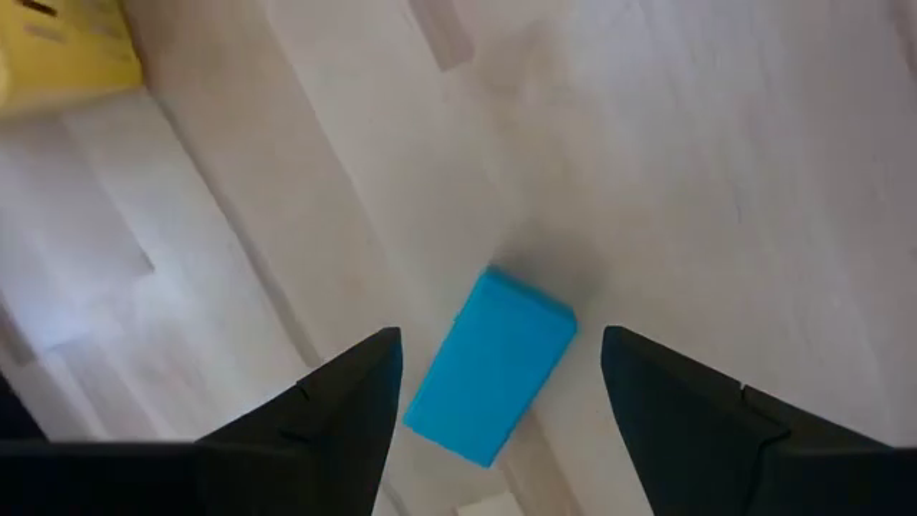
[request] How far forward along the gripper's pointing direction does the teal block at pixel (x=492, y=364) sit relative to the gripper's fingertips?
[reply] 0.030 m.
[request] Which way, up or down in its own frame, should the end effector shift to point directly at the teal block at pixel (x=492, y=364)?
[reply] Down.
